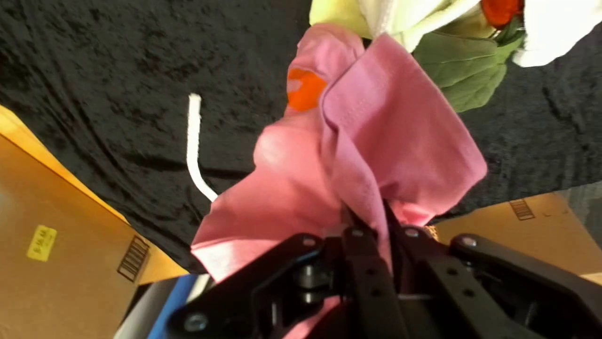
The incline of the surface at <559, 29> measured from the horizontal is 18°.
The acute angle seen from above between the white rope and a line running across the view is 89°.
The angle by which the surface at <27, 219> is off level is 90°.
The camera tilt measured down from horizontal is 50°.
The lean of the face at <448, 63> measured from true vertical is 56°.
